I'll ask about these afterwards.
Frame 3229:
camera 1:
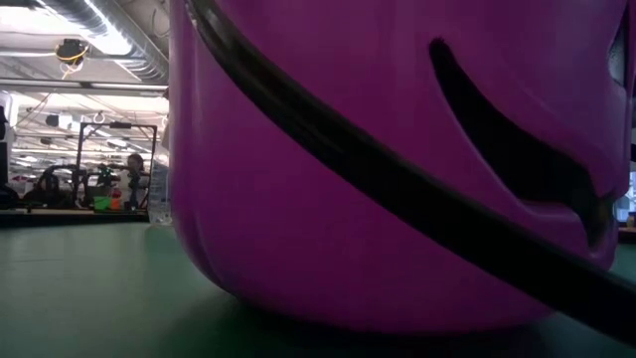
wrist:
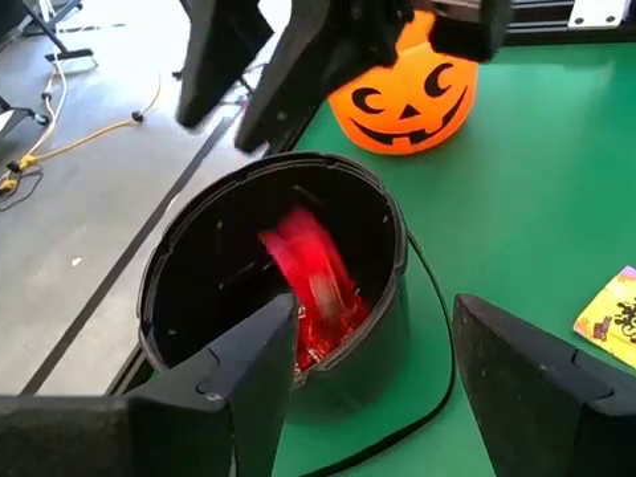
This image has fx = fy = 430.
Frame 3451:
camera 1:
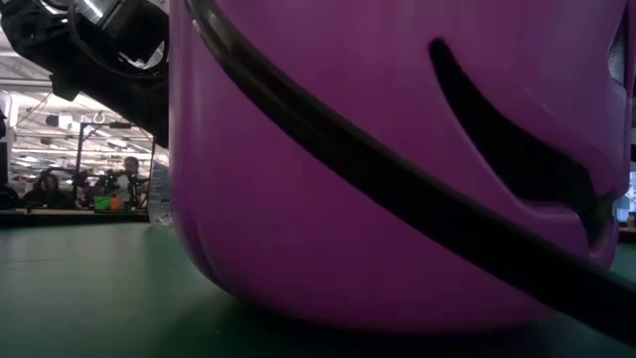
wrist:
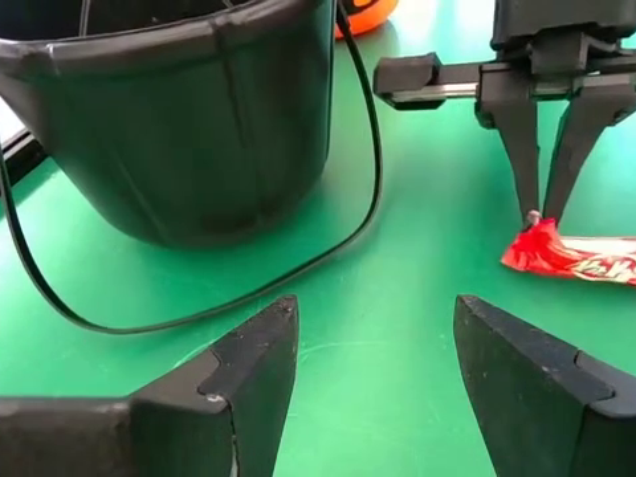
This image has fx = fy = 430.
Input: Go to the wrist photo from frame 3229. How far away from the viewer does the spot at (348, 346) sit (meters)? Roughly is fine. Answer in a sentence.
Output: It's 0.21m away.
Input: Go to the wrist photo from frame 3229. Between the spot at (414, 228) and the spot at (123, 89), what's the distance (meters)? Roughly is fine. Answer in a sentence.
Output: I get 3.07m.
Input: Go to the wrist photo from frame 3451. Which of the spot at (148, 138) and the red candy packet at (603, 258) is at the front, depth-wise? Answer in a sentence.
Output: That would be the spot at (148, 138).
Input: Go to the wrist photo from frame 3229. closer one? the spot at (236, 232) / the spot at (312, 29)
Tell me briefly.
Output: The spot at (312, 29).
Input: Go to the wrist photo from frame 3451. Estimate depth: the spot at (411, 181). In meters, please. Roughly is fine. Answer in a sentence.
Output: It's about 0.29m away.
